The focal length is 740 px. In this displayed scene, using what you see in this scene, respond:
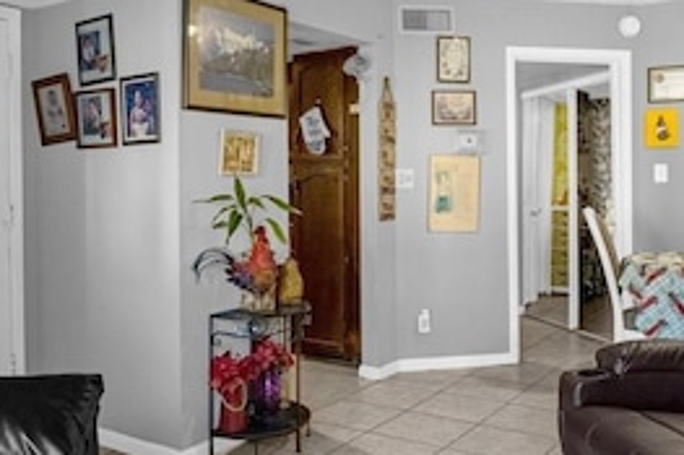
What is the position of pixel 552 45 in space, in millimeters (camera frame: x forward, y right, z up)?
(5203, 1452, 1282)

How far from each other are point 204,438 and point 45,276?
117cm

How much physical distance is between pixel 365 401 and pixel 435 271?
1.11m

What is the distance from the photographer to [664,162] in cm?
534

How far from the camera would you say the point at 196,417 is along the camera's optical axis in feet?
11.3

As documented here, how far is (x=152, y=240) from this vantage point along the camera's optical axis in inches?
133

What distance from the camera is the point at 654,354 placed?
2.72 m

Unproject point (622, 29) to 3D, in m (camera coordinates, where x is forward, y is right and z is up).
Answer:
(5.32, 1.97, 1.42)

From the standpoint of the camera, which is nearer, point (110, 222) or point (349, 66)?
point (110, 222)

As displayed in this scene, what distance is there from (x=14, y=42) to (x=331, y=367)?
290 centimetres

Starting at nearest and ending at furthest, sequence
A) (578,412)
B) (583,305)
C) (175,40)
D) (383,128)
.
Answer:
(578,412) < (175,40) < (383,128) < (583,305)

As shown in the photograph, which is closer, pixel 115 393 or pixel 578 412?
pixel 578 412

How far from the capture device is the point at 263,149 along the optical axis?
3805 mm

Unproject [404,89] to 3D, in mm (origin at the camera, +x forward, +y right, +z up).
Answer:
(4932, 401, 930)

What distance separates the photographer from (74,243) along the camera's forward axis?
363 cm

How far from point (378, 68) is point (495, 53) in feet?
2.89

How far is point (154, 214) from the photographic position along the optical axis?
335 cm

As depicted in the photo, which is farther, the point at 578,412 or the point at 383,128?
the point at 383,128

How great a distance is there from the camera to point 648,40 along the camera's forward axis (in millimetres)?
5310

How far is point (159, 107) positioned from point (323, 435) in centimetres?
181

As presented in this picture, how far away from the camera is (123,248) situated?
3.47 meters

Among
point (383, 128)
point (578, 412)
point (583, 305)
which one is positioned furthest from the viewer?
point (583, 305)

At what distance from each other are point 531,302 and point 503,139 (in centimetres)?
280
